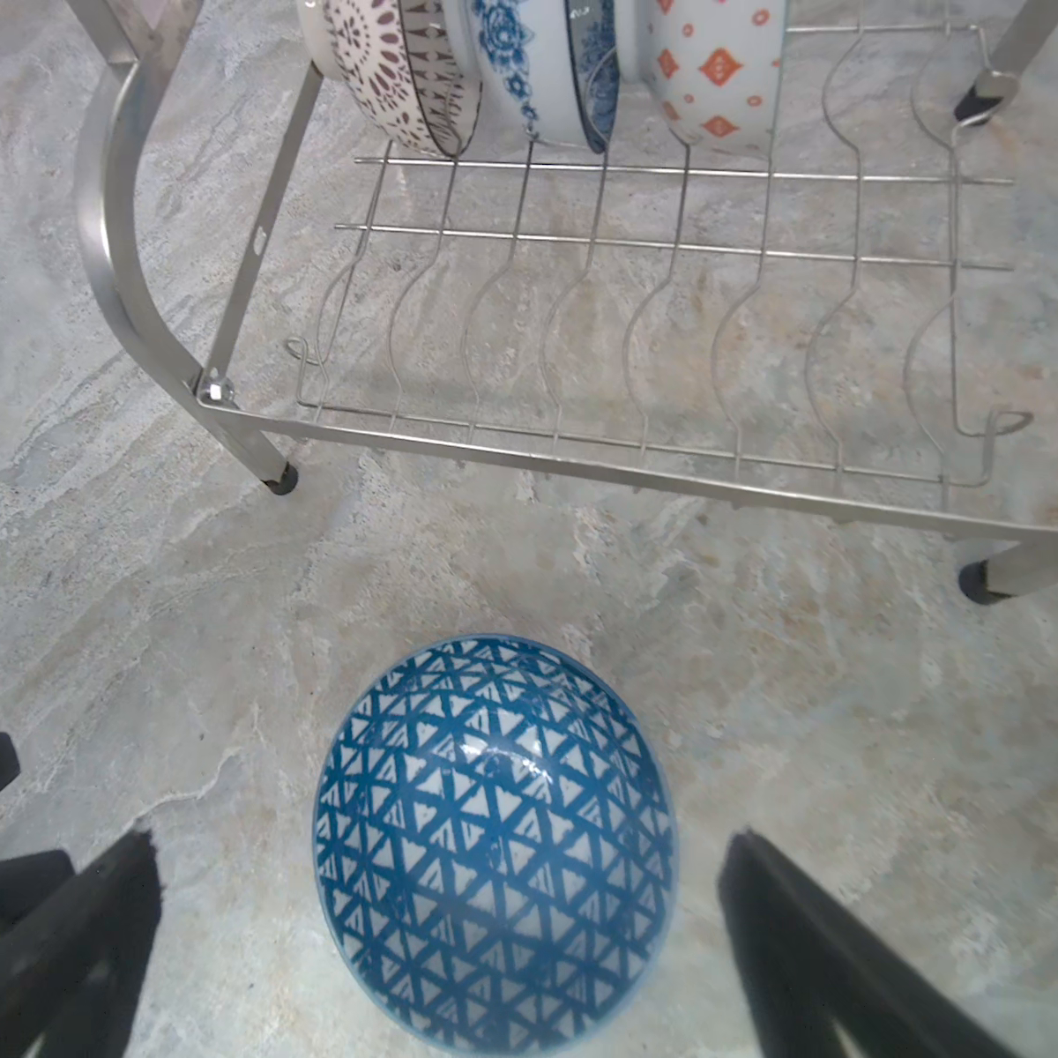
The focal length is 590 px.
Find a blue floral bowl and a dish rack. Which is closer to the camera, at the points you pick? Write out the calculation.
Blue floral bowl: at (495, 817), depth: about 17.7 cm
Dish rack: at (676, 438), depth: about 28.0 cm
Compare the depths: 17.7 < 28.0
Closer: blue floral bowl
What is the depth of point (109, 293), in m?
0.19
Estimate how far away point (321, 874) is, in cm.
19.6
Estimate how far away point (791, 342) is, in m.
0.28
